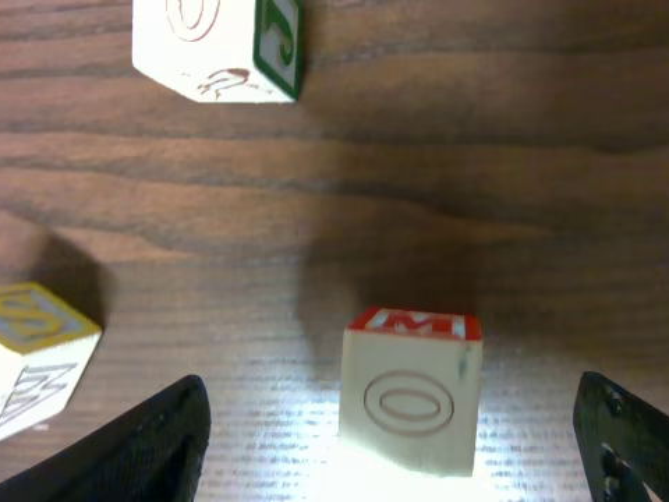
How far is it from the fingertips to the block @ 20,340 (mm)? Tell me briefly.
My estimate: 99 millimetres.
